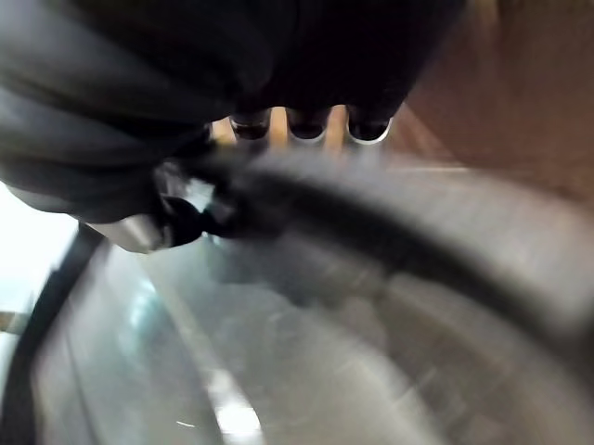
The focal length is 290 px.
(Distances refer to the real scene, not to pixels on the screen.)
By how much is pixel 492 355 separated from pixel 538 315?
0.077 feet

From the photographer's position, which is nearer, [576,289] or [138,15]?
[138,15]

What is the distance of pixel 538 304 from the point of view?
11.8 cm

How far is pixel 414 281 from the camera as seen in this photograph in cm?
13.3

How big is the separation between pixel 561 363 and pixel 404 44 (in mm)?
120

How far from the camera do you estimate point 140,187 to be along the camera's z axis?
0.244 ft

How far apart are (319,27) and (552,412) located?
0.14 metres

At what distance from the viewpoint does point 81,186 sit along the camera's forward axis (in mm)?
62

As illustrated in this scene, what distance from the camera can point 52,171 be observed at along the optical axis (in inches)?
2.23

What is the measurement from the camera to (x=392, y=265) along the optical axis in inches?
5.43

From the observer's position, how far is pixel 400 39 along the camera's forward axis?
7.3cm

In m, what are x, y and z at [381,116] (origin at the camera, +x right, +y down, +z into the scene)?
(0.035, -0.042, 0.103)

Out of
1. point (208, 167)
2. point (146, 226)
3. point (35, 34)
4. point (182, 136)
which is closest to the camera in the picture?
point (35, 34)

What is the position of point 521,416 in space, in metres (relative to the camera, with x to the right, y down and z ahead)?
(0.087, 0.066, 0.106)

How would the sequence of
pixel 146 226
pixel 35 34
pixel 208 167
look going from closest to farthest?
pixel 35 34
pixel 146 226
pixel 208 167

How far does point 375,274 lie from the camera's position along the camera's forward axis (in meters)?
0.14

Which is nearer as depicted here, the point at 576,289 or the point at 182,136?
the point at 182,136

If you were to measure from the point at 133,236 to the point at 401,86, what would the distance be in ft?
0.31

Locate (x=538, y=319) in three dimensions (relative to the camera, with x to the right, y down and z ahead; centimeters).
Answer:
(9.9, 3.2, 11.3)

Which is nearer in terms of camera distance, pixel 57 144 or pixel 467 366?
pixel 57 144

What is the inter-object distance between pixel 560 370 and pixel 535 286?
3.4cm

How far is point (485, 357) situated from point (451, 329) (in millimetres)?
15

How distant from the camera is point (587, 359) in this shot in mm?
100
